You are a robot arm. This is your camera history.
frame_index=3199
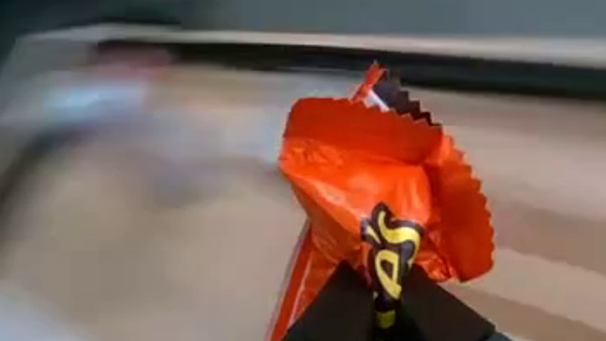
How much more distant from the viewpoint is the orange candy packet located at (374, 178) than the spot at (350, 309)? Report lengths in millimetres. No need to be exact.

22 mm

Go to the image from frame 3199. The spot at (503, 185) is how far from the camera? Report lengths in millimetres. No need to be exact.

321 mm

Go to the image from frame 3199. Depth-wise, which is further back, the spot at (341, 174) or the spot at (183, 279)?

the spot at (183, 279)

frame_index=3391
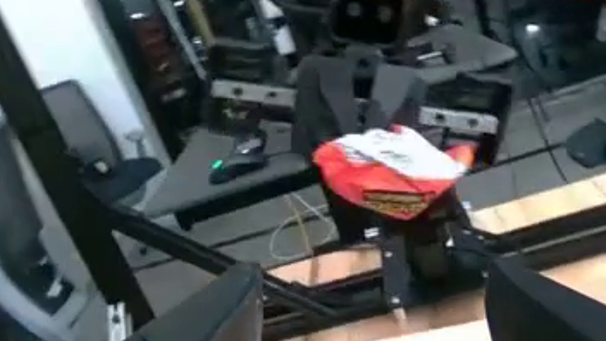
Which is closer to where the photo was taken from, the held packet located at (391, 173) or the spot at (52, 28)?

the held packet located at (391, 173)

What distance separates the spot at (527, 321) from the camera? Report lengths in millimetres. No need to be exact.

84 mm

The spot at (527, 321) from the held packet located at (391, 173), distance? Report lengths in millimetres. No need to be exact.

200 mm

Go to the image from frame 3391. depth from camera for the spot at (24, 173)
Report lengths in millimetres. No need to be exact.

1985 mm

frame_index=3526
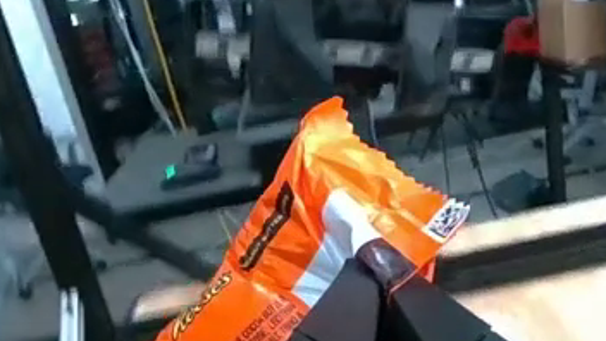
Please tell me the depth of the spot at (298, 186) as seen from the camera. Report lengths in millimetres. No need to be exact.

123 mm

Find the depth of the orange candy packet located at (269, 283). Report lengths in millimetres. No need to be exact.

123 mm

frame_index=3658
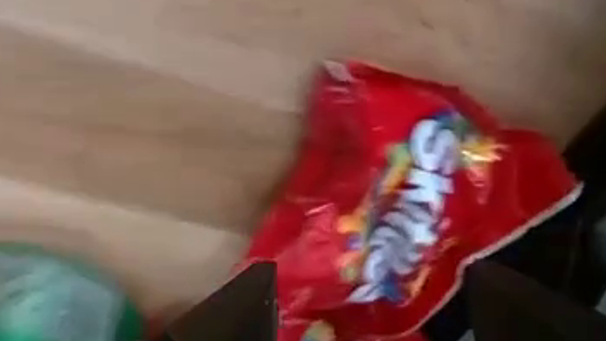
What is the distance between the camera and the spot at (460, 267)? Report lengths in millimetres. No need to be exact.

143 mm

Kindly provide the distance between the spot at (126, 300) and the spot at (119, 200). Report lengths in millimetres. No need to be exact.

38 mm

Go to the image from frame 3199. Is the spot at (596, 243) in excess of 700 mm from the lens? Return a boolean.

false

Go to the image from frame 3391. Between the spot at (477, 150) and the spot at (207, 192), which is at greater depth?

the spot at (207, 192)

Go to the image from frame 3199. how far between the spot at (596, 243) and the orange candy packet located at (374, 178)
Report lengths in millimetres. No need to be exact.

224 mm

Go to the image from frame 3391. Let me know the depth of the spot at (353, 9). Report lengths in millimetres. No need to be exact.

335 mm

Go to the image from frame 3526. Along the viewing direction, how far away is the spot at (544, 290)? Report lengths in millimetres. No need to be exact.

652 mm

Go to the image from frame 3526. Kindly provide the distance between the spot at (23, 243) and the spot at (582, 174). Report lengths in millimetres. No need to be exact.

3068 mm

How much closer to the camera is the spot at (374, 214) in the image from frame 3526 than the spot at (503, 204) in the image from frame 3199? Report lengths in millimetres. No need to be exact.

201 mm

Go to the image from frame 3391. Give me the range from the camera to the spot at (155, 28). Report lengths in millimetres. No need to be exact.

3609 mm

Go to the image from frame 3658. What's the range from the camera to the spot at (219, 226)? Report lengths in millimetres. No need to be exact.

156 mm

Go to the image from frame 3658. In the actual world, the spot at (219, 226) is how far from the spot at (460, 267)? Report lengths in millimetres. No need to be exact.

66 mm

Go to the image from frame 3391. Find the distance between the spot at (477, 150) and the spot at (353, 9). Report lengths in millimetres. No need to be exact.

118 mm

